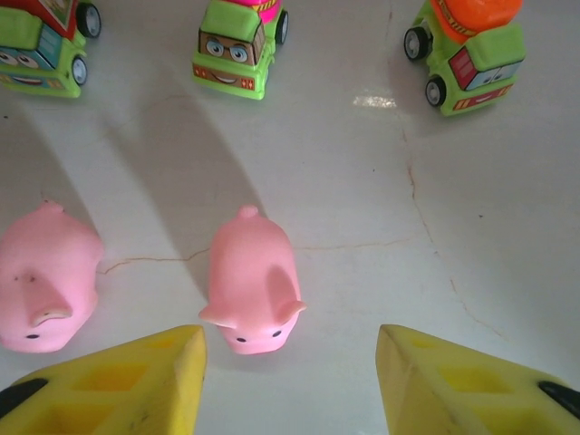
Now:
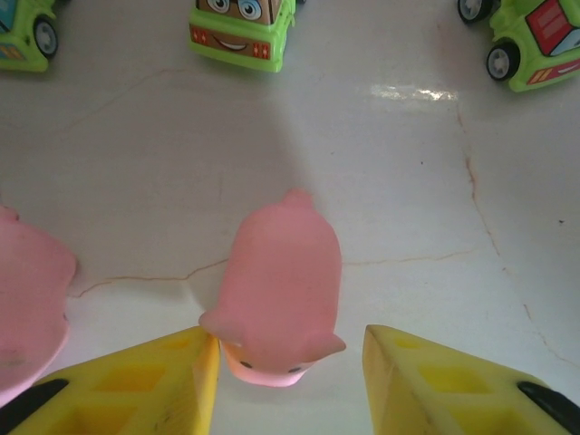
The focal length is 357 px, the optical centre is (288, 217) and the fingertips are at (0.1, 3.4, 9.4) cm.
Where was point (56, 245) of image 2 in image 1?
[90, 232]
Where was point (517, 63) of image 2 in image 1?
[444, 94]
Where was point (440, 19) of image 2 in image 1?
[390, 56]
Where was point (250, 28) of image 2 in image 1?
[239, 68]
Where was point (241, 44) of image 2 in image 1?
[232, 79]
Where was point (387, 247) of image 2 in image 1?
[345, 235]
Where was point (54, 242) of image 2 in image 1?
[89, 230]
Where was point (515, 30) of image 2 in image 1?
[442, 69]
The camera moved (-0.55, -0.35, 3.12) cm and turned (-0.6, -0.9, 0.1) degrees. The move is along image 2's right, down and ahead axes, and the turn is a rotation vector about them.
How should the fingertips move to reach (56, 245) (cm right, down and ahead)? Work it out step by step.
In image 1: (90, 232)
Lens distortion: small
Corrected for the turn = (90, 232) rotated by (0.6, 0.9, -0.1) degrees = (97, 228)
Parallax in x = 97 - 56 = 41 px
Pixels from centre = 97 - 288 = -191 px
Depth = (focal length × move right - pixels from centre × move ahead) / parallax = (357 × (-0.55) - (-191) × 3.12) / 41 = (-196.35 - (-595.92)) / 41 = 399.57 / 41 = 9.7 cm
Right of the camera = (x - centre x) × depth / focal length = (56 - 288) × 9.7 / 357 = -6.3 cm
Down from the camera = (y - centre y) × depth / focal length = (245 - 217) × 9.7 / 357 = 0.8 cm
From the fingertips = (right, down, depth) - fingertips = (-6.3, 0.8, 9.7) - (0.1, 3.4, 9.4) = (-6.4, -2.6, 0.3) cm
Between the fingers? no
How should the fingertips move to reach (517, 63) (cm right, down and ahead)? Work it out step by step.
In image 1: (444, 94)
Lens distortion: small
Corrected for the turn = (444, 94) rotated by (0.6, 0.9, -0.1) degrees = (451, 89)
Parallax in x = 451 - 517 = -66 px
Pixels from centre = 451 - 288 = 163 px
Depth = (focal length × move right - pixels from centre × move ahead) / parallax = (357 × (-0.55) - 163 × 3.12) / (-66) = (-196.35 - 508.56) / (-66) = -704.91 / (-66) = 10.7 cm
Right of the camera = (x - centre x) × depth / focal length = (517 - 288) × 10.7 / 357 = 6.9 cm
Down from the camera = (y - centre y) × depth / focal length = (63 - 217) × 10.7 / 357 = -4.6 cm
From the fingertips = (right, down, depth) - fingertips = (6.9, -4.6, 10.7) - (0.1, 3.4, 9.4) = (6.8, -8.0, 1.3) cm
Between the fingers? no
